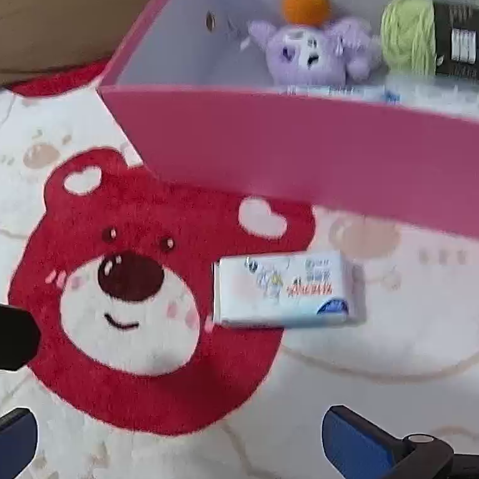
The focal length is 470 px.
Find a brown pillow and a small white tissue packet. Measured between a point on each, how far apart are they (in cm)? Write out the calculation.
Brown pillow: at (31, 0), depth ≈ 42.7 cm
Small white tissue packet: at (288, 288), depth ≈ 27.6 cm
Gap in the image plane ≈ 41.0 cm
Depth gap = 42.7 - 27.6 = 15.1 cm
Distance = sqrt(gap in the image plane^2 + depth gap^2) = sqrt(41.0^2 + 15.1^2) = 43.7 cm
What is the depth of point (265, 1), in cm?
36.1
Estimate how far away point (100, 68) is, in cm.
46.4
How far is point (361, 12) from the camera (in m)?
0.326
